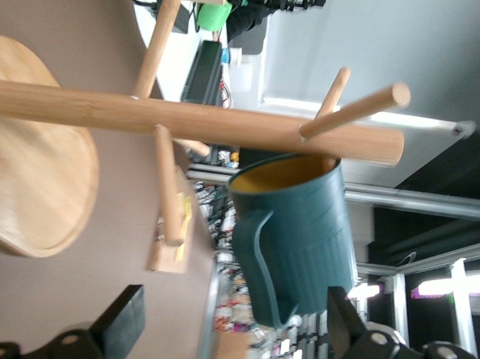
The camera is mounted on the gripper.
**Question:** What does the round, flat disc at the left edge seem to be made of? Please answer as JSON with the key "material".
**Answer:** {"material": "wood"}

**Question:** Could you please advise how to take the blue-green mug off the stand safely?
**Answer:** Grip it gently and ease it off the peg

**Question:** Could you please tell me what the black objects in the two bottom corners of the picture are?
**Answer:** The gripper's fingers

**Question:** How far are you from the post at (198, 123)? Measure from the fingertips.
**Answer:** Measured at the fingertips, my distance to the post at (198, 123) is 10.6 centimeters.

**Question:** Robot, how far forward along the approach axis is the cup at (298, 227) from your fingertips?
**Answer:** In the pointing direction, the distance still to close between the jaws and the cup at (298, 227) is 3.4 centimeters.

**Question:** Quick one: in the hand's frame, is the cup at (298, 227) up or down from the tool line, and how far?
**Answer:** Relative to where the jaws point in the wrist view, the cup at (298, 227) is 2.5 centimeters up.

